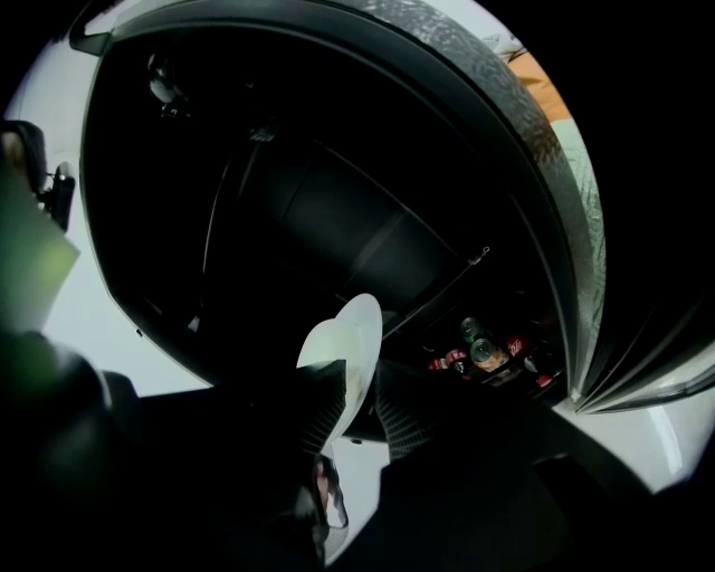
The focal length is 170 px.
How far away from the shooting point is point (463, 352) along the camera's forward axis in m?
0.372

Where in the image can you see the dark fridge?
(312, 200)
